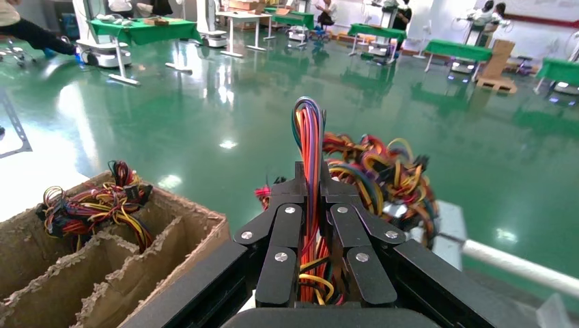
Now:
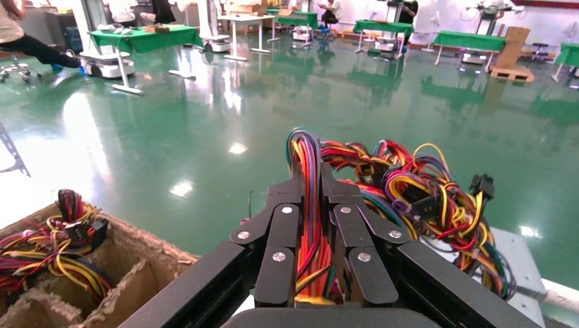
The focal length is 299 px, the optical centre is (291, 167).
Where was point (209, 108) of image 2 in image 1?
[203, 103]
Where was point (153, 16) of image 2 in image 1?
[150, 7]
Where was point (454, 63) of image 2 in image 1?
[443, 71]
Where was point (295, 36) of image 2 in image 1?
[291, 36]
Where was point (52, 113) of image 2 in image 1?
[47, 99]
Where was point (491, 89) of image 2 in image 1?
[476, 98]
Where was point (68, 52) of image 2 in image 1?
[63, 38]
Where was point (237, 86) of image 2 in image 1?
[231, 82]
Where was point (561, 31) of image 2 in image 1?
[545, 46]
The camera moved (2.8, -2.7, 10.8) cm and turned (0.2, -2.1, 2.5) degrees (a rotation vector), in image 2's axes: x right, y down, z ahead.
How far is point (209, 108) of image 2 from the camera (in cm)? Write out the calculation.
Match in image 1: (203, 103)
Lens distortion: small
With the camera's turn undone = (203, 103) rotated by (-0.2, 2.1, -2.5) degrees = (212, 108)
Parallax in x = 212 - 209 = 3 px, too small to triangulate
Depth by eye: about 324.3 cm
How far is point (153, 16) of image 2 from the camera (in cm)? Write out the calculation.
Match in image 1: (150, 7)
Lens distortion: small
With the camera's turn undone = (150, 7) rotated by (-0.2, 2.1, -2.5) degrees = (157, 17)
Parallax in x = 157 - 153 = 4 px, too small to triangulate
Depth by eye: about 568.7 cm
